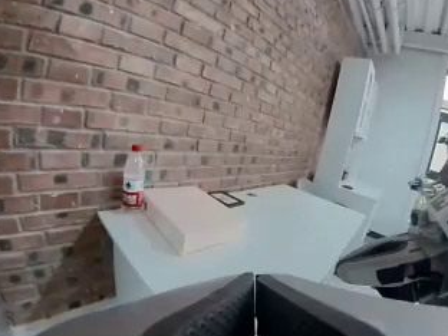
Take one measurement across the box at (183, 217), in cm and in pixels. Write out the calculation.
Real span ≈ 24.9 cm
Edge pixels: (153, 224), (228, 208)
Span in the image = √((228 − 153)² + (224 − 208)²) = 77 px
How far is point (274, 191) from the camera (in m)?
1.341
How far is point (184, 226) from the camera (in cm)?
55.5
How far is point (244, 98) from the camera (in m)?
1.029
